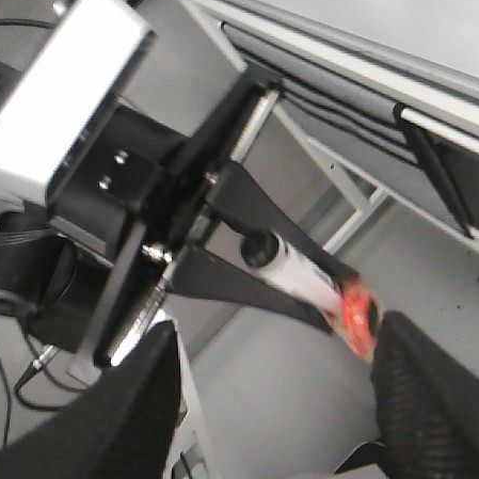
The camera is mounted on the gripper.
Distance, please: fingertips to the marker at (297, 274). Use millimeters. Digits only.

74

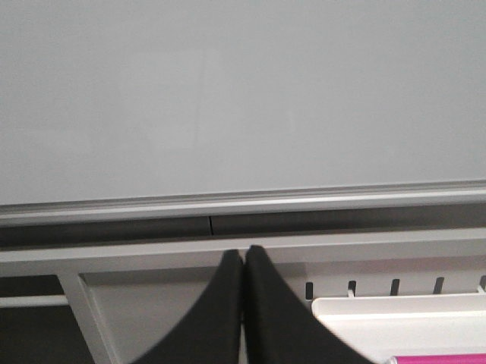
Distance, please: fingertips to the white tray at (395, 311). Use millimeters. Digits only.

307

